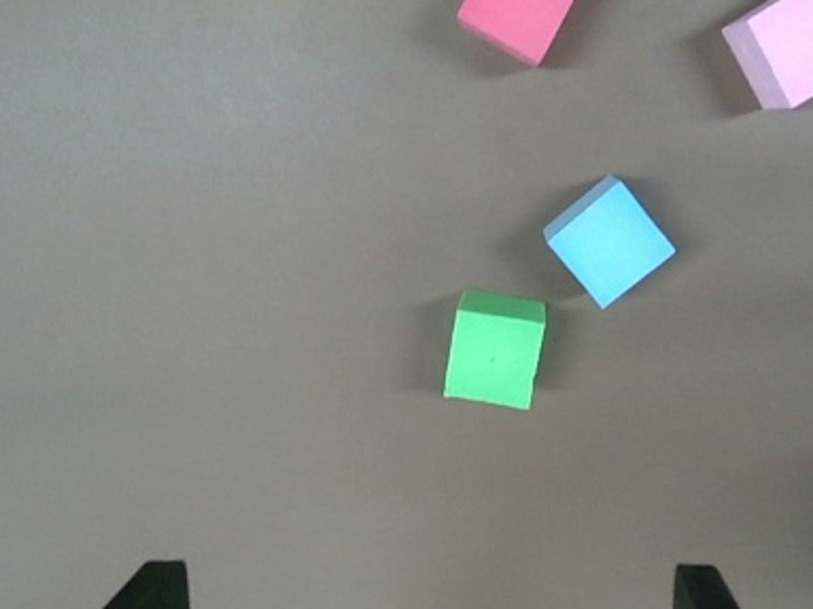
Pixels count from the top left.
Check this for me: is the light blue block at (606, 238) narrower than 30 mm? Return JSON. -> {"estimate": false}
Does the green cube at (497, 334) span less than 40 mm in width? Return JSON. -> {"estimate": false}
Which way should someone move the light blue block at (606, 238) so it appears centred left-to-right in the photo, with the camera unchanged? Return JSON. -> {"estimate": "left"}
